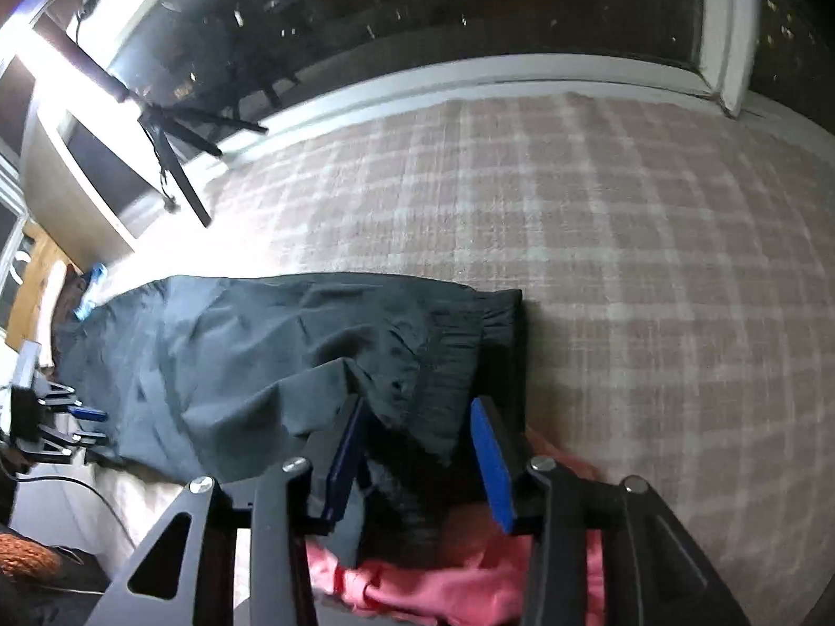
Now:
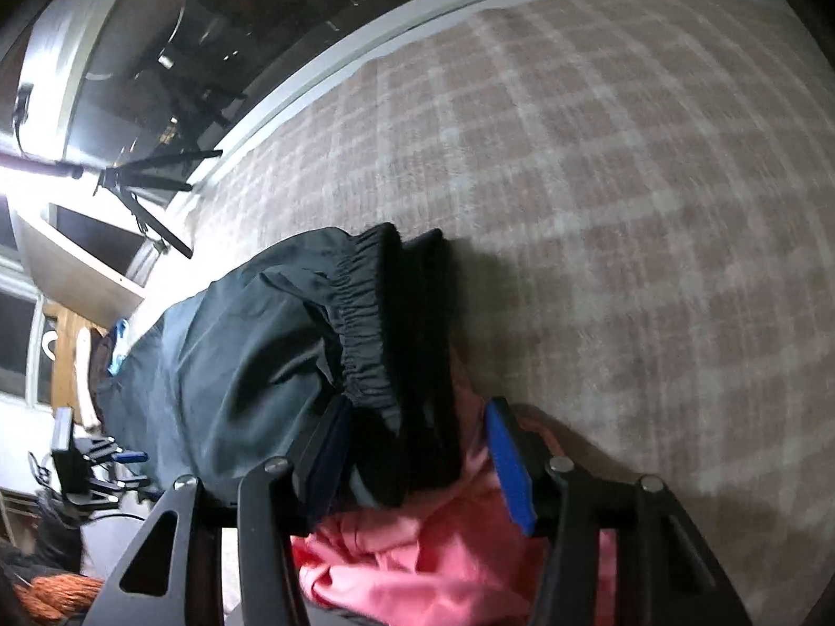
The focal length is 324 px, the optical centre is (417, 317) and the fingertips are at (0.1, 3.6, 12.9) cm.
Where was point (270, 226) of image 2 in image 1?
[324, 227]
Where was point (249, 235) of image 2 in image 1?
[294, 227]
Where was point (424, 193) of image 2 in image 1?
[503, 252]
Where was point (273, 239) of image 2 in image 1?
[328, 242]
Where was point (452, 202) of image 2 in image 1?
[528, 268]
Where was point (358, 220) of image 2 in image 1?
[432, 255]
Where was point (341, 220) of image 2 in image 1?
[414, 249]
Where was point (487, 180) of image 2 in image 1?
[559, 259]
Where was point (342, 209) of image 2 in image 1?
[415, 238]
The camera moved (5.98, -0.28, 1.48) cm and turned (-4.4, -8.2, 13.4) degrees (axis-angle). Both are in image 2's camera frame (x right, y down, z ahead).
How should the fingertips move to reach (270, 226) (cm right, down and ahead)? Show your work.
In image 1: (324, 227)
Lens distortion: too large to triangulate
Depth: about 22.8 cm
Right of the camera: about -11.5 cm
Down from the camera: about -7.1 cm
Offset = (right, down, depth) - fingertips = (-11.5, -7.1, 22.8) - (0.1, 3.6, 12.9) = (-11.6, -10.7, 9.9) cm
Between the fingers? no
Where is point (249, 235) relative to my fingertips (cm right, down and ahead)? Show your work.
In image 1: (294, 227)
Lens distortion: too large to triangulate
Depth: about 24.7 cm
Right of the camera: about -14.6 cm
Down from the camera: about -7.2 cm
Offset = (right, down, depth) - fingertips = (-14.6, -7.2, 24.7) - (0.1, 3.6, 12.9) = (-14.7, -10.8, 11.8) cm
Between the fingers? no
